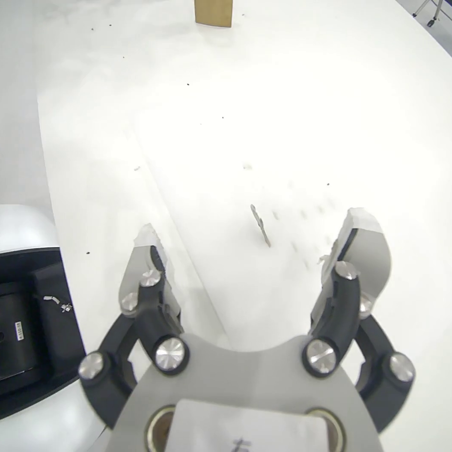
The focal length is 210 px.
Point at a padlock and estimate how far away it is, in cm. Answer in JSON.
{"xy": [213, 12], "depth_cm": 23.2}
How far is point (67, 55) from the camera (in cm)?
19.9
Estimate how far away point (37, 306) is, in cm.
33.5
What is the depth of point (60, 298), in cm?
36.2
